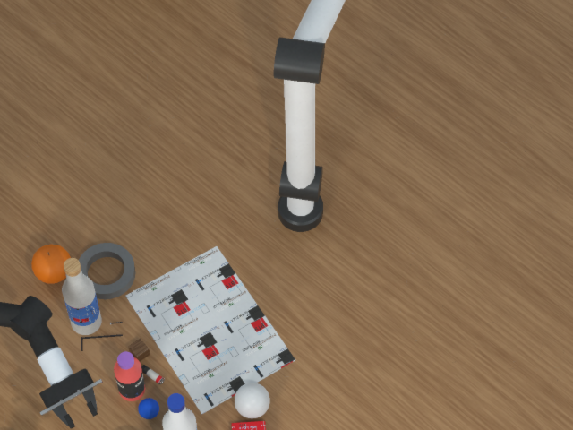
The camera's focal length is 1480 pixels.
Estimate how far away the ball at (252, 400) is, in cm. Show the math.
Real size ≈ 6.4 cm
Opposite edges: (252, 382), (252, 417)
Size in pixels = 417 - 382 = 35 px
Depth = focal length · real size / size in pixels = 1480 · 6.4 / 35 = 270.6 cm
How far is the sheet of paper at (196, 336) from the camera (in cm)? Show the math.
Real size ≈ 20.9 cm
Opposite edges: (165, 357), (253, 299)
Size in pixels = √((253 - 165)² + (357 - 299)²) = 105 px
Depth = focal length · real size / size in pixels = 1480 · 20.9 / 105 = 294.6 cm
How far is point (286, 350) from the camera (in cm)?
286.2
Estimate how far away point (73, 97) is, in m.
3.162
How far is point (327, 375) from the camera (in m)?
2.836
